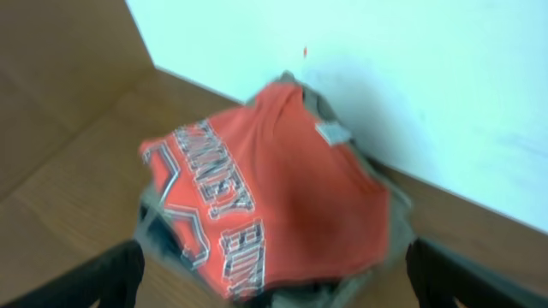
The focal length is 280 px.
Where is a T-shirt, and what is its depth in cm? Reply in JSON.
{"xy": [276, 205], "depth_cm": 29.0}
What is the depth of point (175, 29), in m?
0.49
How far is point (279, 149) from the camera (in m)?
0.33
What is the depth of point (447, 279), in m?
0.07
